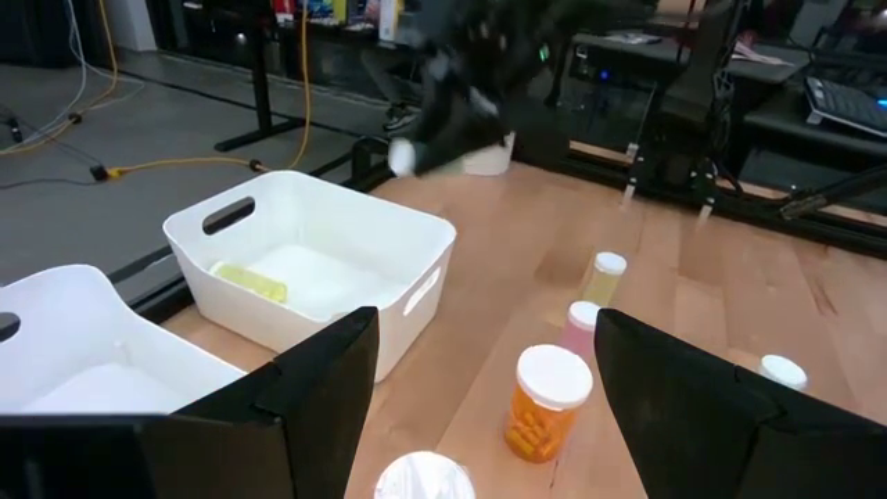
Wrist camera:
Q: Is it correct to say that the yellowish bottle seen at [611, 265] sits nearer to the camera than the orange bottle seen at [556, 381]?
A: No.
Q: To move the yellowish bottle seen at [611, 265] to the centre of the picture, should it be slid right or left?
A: Left.
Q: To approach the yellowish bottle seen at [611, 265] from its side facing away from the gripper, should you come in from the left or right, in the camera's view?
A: Right.
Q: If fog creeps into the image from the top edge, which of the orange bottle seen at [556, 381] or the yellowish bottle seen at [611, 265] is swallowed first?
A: The yellowish bottle.
